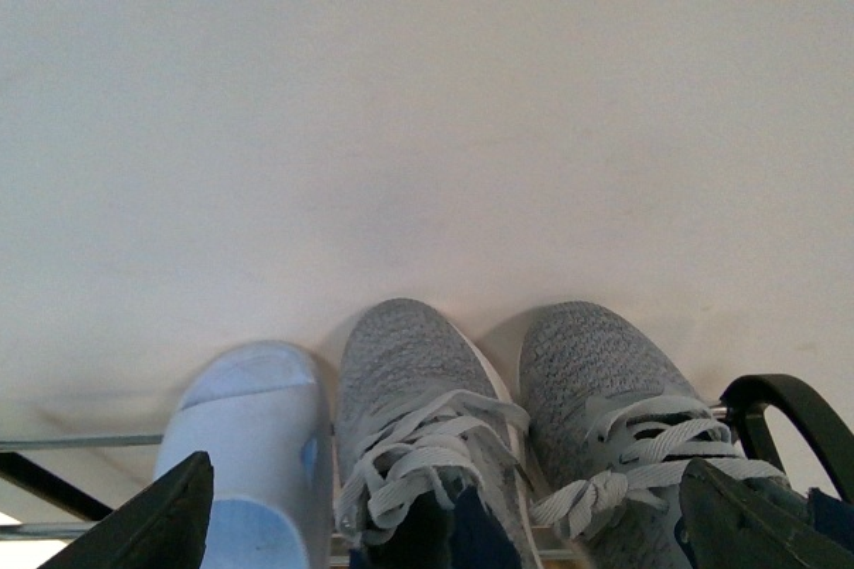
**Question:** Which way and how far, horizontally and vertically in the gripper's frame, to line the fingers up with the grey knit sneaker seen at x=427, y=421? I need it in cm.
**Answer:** right 0.2 cm; down 6.4 cm

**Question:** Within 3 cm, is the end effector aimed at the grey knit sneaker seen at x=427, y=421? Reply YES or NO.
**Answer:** NO

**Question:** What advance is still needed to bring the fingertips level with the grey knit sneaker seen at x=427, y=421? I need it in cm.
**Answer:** 9.8 cm

